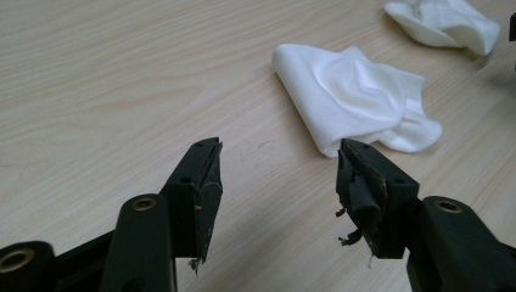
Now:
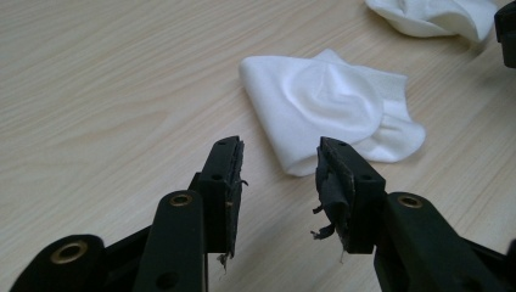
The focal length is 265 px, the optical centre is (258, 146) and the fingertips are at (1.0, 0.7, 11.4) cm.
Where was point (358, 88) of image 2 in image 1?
[383, 83]
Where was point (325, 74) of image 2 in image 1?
[353, 68]
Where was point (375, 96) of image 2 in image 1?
[398, 91]
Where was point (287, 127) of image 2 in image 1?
[324, 109]
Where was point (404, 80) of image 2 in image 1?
[422, 81]
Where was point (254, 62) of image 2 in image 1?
[290, 49]
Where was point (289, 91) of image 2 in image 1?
[321, 79]
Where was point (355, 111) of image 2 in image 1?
[382, 102]
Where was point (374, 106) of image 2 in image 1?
[397, 100]
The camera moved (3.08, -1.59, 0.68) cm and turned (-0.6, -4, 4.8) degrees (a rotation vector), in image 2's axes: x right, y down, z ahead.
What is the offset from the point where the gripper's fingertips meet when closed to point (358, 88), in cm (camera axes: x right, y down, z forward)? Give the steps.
Same point in image 1: (383, 83)
Lens distortion: small
Without the rotation = (383, 83) rotated by (0.6, 4, -4.8) degrees = (401, 66)
Disparity in x = 401 - 358 = 43 px
Pixels from centre = 401 - 258 = 143 px
Depth = (focal length * move right - pixels from centre * move ahead) / disparity = (265 * 3.08 - 143 * 0.68) / 43 = (816.2 - 97.24) / 43 = 718.96 / 43 = 16.7 cm
Right of the camera = (x - centre x) * depth / focal length = (358 - 258) * 16.7 / 265 = 6.3 cm
Down from the camera = (y - centre y) * depth / focal length = (88 - 146) * 16.7 / 265 = -3.7 cm
From the fingertips = (right, down, depth) - fingertips = (6.3, -3.7, 16.7) - (1.0, 0.7, 11.4) = (5.3, -4.4, 5.3) cm
Is that point where the fingertips would close? no
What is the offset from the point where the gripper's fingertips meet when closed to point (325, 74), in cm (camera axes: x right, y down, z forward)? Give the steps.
Same point in image 1: (353, 68)
Lens distortion: small
Without the rotation = (353, 68) rotated by (0.6, 4, -4.8) degrees = (368, 54)
Disparity in x = 368 - 325 = 43 px
Pixels from centre = 368 - 258 = 110 px
Depth = (focal length * move right - pixels from centre * move ahead) / disparity = (265 * 3.08 - 110 * 0.68) / 43 = (816.2 - 74.8) / 43 = 741.4 / 43 = 17.2 cm
Right of the camera = (x - centre x) * depth / focal length = (325 - 258) * 17.2 / 265 = 4.3 cm
Down from the camera = (y - centre y) * depth / focal length = (74 - 146) * 17.2 / 265 = -4.7 cm
From the fingertips = (right, down, depth) - fingertips = (4.3, -4.7, 17.2) - (1.0, 0.7, 11.4) = (3.3, -5.4, 5.8) cm
Is that point where the fingertips would close? no
